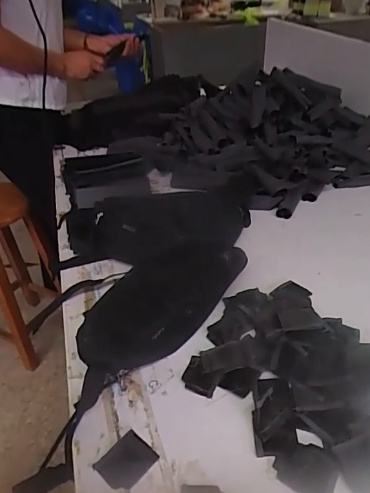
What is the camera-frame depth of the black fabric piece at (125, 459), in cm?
44.1
